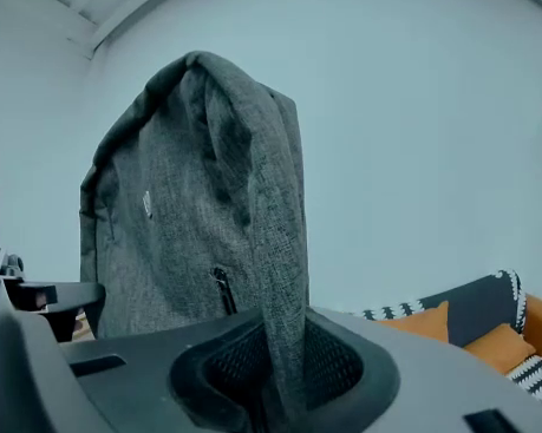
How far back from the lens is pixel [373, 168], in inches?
approx. 19.3in
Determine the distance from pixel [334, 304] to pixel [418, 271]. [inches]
approx. 11.8in
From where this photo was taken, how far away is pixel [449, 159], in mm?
approx. 411mm
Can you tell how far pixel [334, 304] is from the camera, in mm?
approx. 532mm
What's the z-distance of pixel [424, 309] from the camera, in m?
approx. 0.406m
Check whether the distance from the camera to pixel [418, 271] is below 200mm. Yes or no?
no
